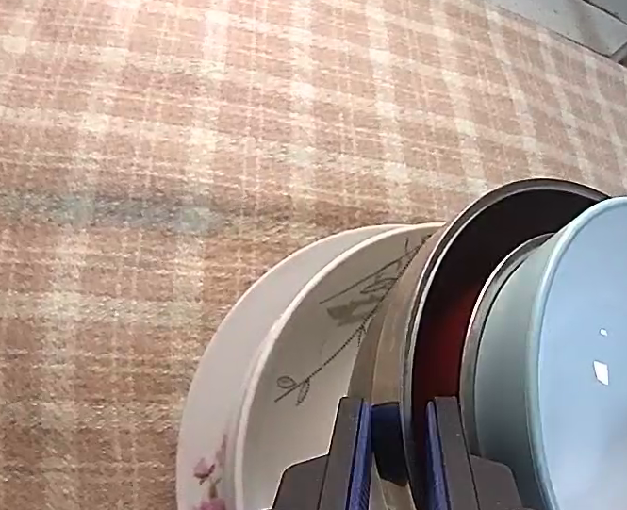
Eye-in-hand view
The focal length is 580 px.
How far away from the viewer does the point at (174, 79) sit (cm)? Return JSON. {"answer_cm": 25.2}
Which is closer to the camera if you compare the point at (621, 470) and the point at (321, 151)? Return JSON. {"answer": "point at (621, 470)"}
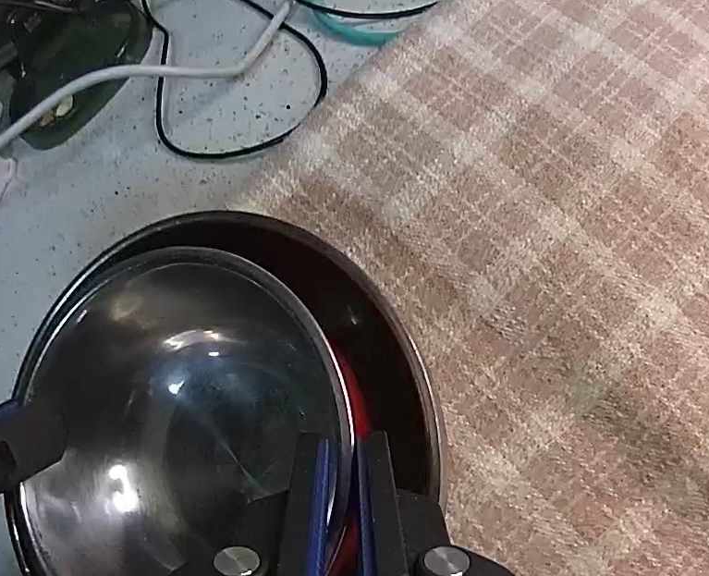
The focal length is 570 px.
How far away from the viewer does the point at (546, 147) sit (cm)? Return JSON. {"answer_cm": 20.9}
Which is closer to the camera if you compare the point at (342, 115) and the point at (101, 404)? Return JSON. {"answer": "point at (101, 404)"}
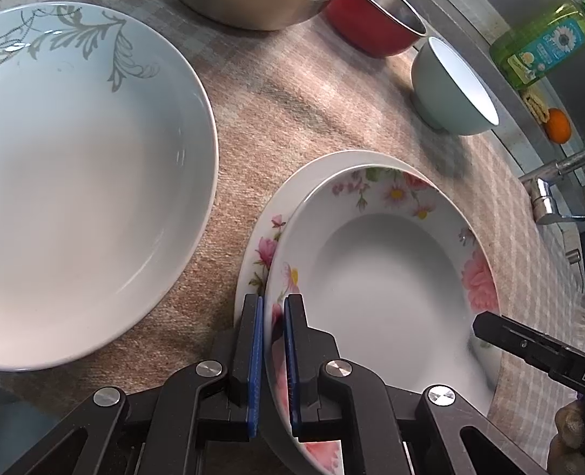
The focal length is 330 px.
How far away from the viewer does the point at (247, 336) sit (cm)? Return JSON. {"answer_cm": 9.5}
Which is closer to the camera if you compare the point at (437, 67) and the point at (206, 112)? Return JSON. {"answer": "point at (206, 112)"}
